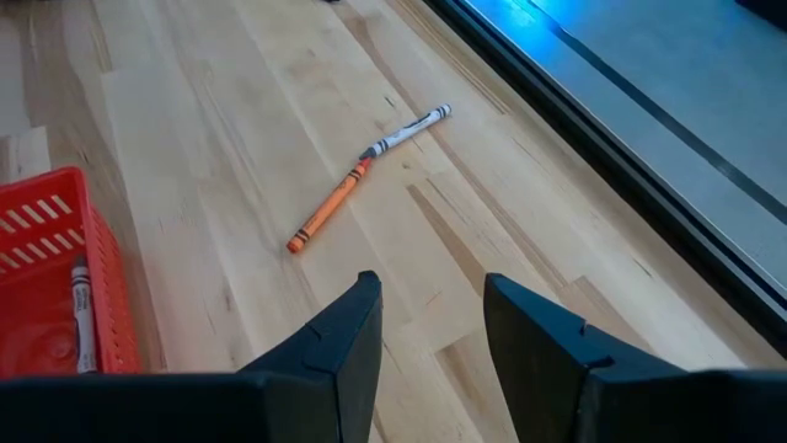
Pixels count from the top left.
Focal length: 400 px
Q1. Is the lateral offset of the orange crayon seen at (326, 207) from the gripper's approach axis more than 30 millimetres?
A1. Yes.

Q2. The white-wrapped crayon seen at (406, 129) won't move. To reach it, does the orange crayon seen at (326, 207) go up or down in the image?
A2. Up.

